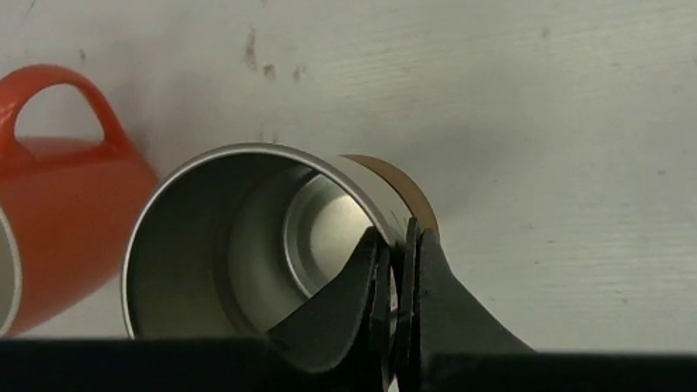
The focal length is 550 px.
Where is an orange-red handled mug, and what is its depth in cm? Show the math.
Position in the image: (49, 215)
Endpoints: (64, 68), (64, 308)
Size in pixels = 308 - 68 = 240 px
Actual size ≈ 9.7 cm
Depth = focal length * actual size / size in pixels = 550 * 9.7 / 240 = 22.2 cm
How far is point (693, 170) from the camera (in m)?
0.25
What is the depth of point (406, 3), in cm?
25.4
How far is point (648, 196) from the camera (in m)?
0.25
